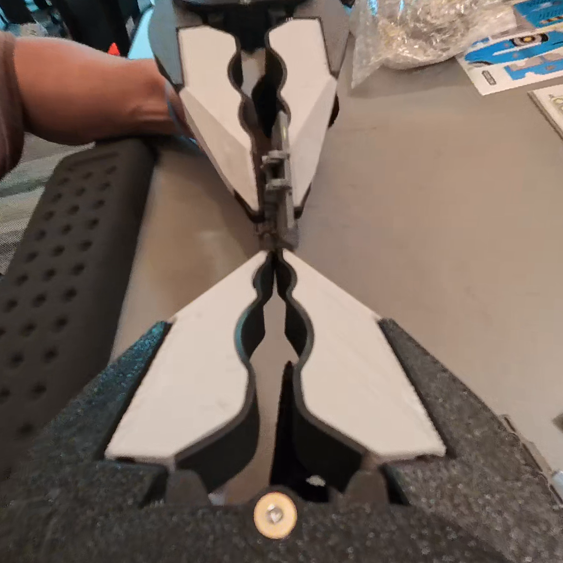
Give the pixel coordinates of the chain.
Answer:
(276,181)

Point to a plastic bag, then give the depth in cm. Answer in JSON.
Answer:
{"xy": [419, 12], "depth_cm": 28.9}

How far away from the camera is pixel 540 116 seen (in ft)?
0.85

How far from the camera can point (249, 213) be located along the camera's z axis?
0.430 ft

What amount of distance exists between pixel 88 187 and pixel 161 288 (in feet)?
0.41

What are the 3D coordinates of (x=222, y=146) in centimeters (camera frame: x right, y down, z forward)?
(-2.2, -5.1, 13.6)

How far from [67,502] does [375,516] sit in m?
0.05

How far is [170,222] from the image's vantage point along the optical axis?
285 millimetres

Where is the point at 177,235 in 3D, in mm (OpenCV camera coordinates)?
(-81, -36, 276)

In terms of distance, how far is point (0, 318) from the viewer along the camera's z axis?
239mm

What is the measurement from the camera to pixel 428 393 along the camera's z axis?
0.07m

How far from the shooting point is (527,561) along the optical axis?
5.0 cm

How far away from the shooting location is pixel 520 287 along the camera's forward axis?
19.4 centimetres

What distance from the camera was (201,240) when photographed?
26.7cm
